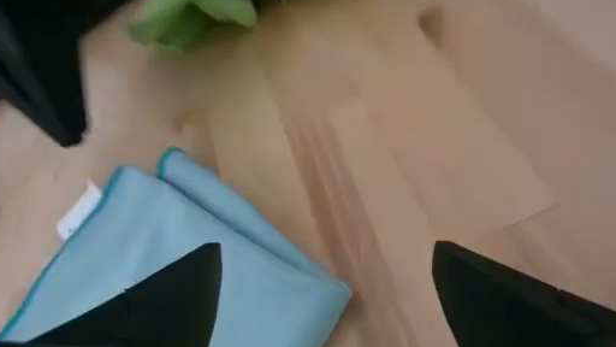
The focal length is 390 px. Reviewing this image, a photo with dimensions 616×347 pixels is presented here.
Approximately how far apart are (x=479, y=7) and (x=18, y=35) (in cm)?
22.5

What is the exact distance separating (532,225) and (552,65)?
0.080m

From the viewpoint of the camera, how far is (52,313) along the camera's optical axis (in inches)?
9.51

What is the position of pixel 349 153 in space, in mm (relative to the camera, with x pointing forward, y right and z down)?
(207, 21, -10)

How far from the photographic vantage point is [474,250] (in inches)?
6.24

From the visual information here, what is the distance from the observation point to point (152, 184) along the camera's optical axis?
26.1 cm

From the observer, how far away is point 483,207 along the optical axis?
165 millimetres

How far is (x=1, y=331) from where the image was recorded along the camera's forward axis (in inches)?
9.75

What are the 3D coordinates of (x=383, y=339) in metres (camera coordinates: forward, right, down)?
(0.156, 0.030, 0.067)

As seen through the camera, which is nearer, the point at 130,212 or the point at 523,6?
the point at 523,6

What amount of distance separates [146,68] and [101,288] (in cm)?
19.7

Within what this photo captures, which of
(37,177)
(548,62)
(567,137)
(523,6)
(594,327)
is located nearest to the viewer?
(594,327)

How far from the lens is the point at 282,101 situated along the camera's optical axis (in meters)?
0.248

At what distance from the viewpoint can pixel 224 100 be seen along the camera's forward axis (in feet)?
0.897

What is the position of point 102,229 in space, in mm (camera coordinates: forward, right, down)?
(262, -142, 39)

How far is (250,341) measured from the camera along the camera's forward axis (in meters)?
0.178

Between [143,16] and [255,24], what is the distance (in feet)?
0.266

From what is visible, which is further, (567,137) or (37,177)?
(37,177)

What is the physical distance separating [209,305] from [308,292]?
0.276 ft

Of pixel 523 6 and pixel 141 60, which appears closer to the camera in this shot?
pixel 523 6

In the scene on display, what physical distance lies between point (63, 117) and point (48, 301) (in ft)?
0.481

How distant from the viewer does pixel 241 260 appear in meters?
0.202

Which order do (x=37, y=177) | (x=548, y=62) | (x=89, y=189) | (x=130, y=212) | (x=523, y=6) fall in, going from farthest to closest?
(x=37, y=177), (x=89, y=189), (x=130, y=212), (x=523, y=6), (x=548, y=62)
